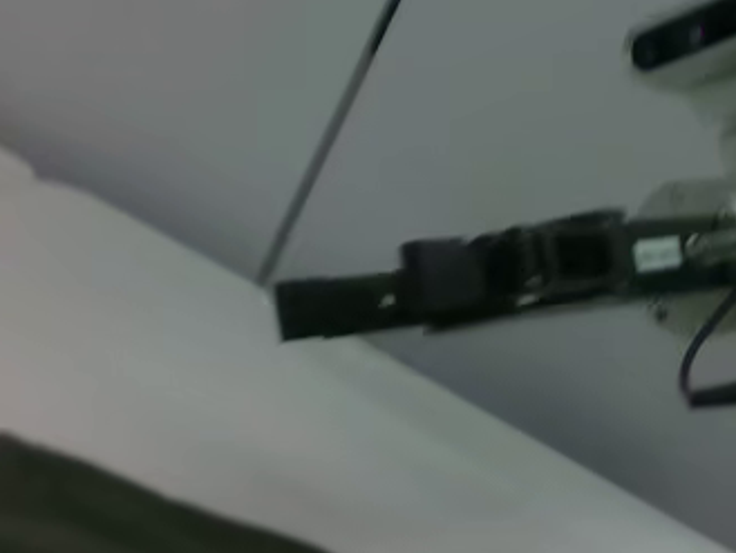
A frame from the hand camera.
Could you figure out which of the spot at (242,397) and the spot at (520,32) is farther away?
[A] the spot at (242,397)
[B] the spot at (520,32)
B

Which is further off, the spot at (564,207) or the spot at (54,495)?
[A] the spot at (564,207)
[B] the spot at (54,495)
A

How far back from the lens is the spot at (426,430)?
[A] 162.0 cm
[B] 34.9 cm
[C] 75.1 cm
[D] 16.2 cm
C

Compute the depth of the spot at (48,267) in camera coordinates.
[A] 73.3 cm
[B] 40.3 cm
[C] 22.2 cm
A

I need to know if the spot at (327,366) is closer than 60 cm to the camera.
[A] Yes
[B] No
B

The spot at (327,366) and the spot at (54,495): distance?
[A] 15.6 cm
[B] 8.1 cm
[C] 30.2 cm
[D] 58.4 cm
C

